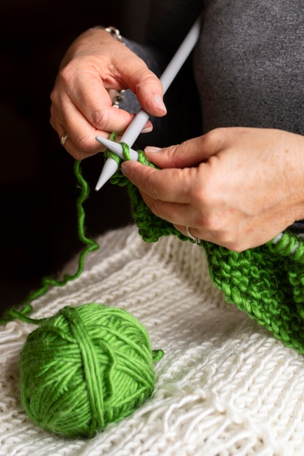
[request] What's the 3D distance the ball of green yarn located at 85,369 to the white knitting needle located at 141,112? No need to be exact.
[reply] Approx. 0.19 m
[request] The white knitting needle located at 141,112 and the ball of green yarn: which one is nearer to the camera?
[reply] The ball of green yarn
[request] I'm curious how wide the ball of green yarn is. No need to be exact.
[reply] Approx. 0.09 m
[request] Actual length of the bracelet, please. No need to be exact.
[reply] Approx. 0.07 m
